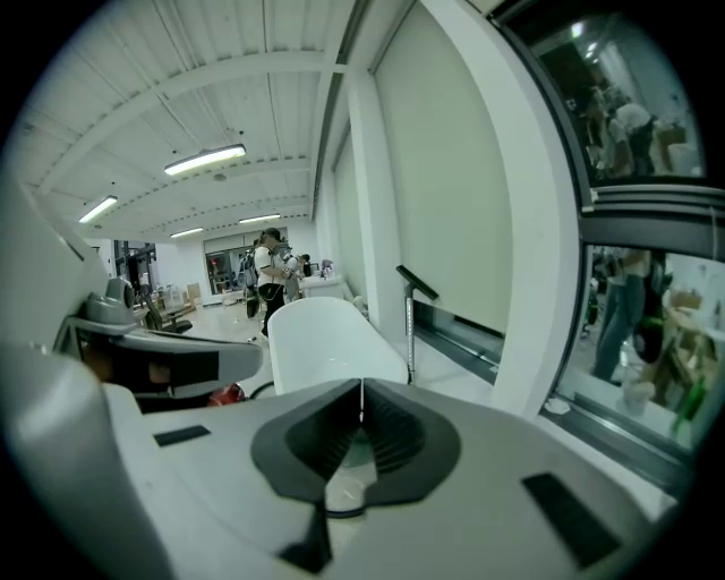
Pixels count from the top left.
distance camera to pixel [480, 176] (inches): 17.9
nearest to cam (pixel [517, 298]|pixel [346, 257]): pixel [517, 298]
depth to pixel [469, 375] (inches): 26.0
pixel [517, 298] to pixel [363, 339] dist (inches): 38.9
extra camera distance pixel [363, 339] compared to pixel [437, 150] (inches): 21.8
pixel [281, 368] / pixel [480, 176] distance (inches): 44.0
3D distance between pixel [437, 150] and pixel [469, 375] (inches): 39.9
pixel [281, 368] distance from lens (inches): 28.1
